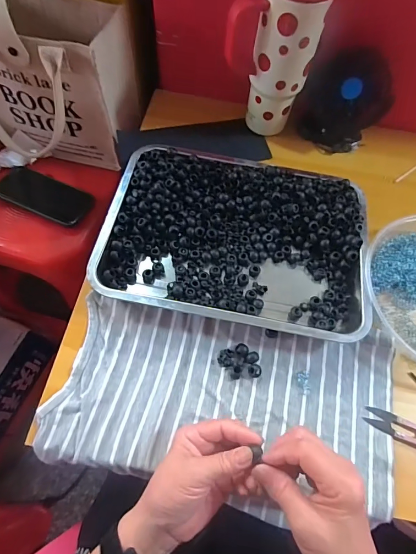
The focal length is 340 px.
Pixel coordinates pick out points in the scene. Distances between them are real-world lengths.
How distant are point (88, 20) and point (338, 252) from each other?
496 mm

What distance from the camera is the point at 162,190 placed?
0.475m

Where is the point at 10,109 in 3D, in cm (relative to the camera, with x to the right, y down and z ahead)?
(-32.4, -27.5, 56.5)

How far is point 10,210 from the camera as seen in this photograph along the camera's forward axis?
63.2 cm

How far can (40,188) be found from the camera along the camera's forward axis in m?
0.738

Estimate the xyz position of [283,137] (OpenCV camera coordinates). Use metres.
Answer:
(0.130, -0.242, 0.596)

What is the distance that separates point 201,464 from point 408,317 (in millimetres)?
324

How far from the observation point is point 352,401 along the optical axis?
0.408 m

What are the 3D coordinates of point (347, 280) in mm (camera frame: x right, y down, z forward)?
(184, 4, 455)

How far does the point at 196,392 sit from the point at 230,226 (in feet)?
0.751

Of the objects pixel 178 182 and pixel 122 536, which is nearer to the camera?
pixel 122 536

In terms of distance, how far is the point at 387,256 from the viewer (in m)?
0.476

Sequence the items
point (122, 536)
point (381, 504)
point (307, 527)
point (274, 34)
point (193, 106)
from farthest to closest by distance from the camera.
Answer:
1. point (193, 106)
2. point (274, 34)
3. point (381, 504)
4. point (122, 536)
5. point (307, 527)

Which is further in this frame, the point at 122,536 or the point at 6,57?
the point at 6,57

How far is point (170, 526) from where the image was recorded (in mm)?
306

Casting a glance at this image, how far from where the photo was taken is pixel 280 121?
0.566m

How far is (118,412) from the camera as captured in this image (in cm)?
39.0

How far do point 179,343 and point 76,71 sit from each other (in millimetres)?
403

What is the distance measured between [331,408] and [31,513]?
74.9 centimetres

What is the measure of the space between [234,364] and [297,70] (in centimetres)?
41.0

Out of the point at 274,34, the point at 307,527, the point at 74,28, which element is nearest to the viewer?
the point at 307,527

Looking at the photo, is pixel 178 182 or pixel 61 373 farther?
pixel 178 182

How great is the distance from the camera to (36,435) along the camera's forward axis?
1.224ft
